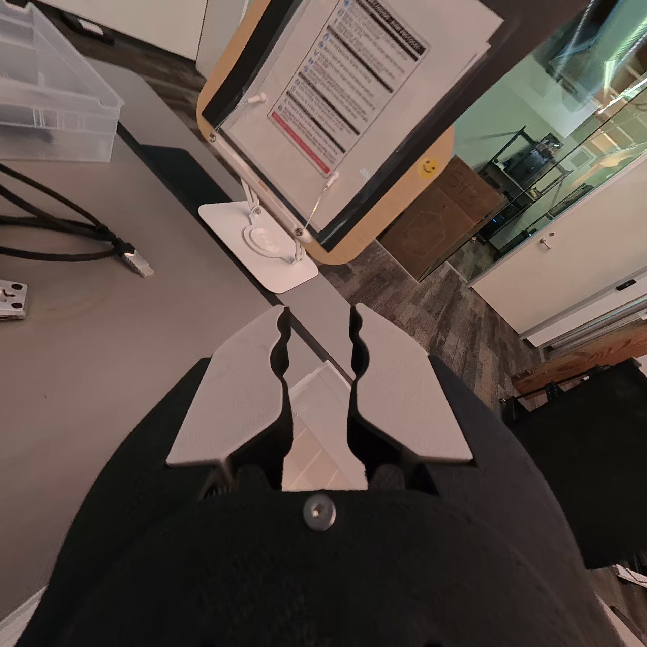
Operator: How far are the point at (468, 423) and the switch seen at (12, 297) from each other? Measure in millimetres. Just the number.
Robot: 392
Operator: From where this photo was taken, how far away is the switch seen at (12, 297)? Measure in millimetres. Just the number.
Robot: 262
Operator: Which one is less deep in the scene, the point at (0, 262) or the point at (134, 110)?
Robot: point at (0, 262)
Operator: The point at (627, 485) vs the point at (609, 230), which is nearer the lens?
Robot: point at (627, 485)
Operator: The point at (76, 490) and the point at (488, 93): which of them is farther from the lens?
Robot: point at (488, 93)
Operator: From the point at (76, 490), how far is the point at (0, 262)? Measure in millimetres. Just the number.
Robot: 253
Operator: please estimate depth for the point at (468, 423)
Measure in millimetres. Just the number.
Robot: 71
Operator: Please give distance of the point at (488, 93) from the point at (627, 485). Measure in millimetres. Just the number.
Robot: 6647
